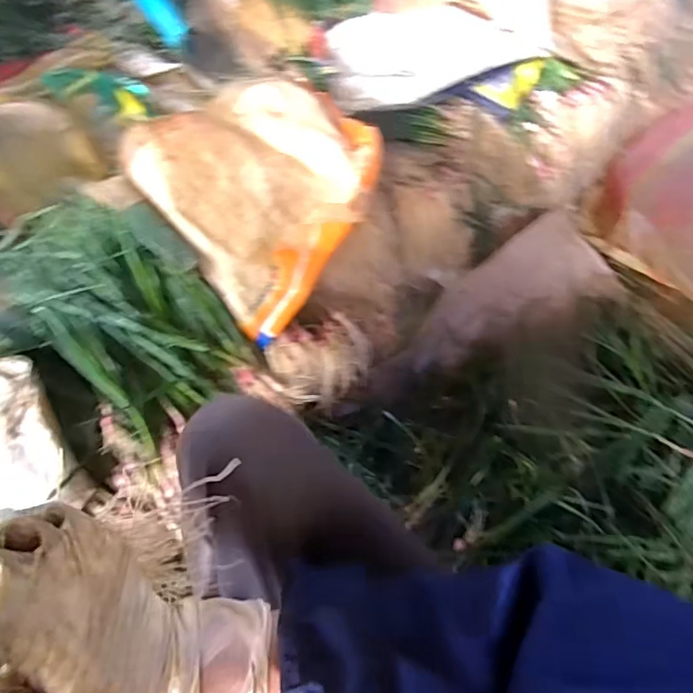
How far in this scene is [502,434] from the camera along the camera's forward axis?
2.725 feet

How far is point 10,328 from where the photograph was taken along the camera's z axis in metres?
0.80

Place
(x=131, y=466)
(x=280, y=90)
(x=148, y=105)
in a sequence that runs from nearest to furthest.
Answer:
(x=131, y=466) < (x=280, y=90) < (x=148, y=105)

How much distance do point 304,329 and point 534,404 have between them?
0.42 m

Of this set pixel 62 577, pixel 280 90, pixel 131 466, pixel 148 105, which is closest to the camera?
pixel 62 577

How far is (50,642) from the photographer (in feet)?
0.72

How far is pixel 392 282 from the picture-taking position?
0.87m

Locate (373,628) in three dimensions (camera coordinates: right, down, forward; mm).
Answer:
(16, 163, 304)

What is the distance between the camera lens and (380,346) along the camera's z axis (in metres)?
0.85

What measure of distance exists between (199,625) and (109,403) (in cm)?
52.4

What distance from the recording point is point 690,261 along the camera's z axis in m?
1.11

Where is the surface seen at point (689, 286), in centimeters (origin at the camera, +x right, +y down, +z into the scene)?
(74.6, -13.2, 108.6)

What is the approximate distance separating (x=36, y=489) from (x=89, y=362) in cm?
18.3

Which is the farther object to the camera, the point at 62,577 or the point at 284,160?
the point at 284,160

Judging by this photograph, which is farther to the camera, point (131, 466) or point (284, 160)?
point (284, 160)

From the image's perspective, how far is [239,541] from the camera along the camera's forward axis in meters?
0.39

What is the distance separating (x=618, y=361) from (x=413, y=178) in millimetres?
491

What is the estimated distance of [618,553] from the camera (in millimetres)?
707

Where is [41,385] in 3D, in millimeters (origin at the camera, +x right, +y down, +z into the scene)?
(-426, 53, 728)

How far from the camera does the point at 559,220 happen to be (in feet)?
3.59

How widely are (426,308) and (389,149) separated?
296 millimetres

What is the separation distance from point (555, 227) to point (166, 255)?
2.620 feet

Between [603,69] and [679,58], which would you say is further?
[679,58]
